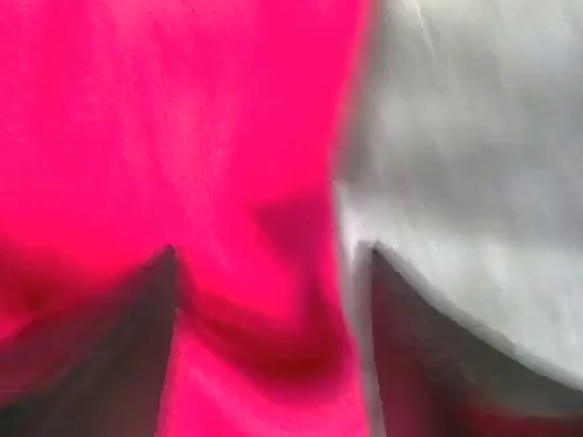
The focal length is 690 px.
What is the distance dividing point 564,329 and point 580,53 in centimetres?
7.0

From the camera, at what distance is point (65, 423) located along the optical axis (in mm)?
81

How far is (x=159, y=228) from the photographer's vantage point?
183 millimetres

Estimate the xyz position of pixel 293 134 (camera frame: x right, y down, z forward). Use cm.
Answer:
(0.0, -2.0, 16.4)

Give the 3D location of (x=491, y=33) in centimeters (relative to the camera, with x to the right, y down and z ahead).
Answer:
(4.4, -4.1, 14.8)

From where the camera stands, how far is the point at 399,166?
166 mm

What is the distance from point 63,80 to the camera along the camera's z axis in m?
0.17

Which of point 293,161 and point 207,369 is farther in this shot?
point 207,369

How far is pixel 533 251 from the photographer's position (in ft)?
0.55

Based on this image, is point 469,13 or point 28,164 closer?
point 469,13

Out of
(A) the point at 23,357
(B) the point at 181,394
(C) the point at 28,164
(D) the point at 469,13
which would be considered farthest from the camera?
(B) the point at 181,394

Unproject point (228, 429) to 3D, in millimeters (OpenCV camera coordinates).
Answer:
(-19, 62, 207)

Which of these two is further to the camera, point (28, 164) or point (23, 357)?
point (28, 164)

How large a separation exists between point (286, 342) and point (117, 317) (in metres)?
0.09

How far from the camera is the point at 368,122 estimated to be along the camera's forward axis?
0.535 ft

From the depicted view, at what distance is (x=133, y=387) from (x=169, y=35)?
0.281 ft

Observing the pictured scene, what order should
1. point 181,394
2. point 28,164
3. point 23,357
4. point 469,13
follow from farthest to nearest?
point 181,394 → point 28,164 → point 469,13 → point 23,357

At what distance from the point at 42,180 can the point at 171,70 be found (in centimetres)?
5.1

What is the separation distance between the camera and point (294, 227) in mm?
176

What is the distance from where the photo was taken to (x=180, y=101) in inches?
6.51

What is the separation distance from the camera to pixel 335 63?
0.510 feet

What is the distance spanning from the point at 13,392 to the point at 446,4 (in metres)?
0.12

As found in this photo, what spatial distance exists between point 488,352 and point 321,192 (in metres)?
0.09
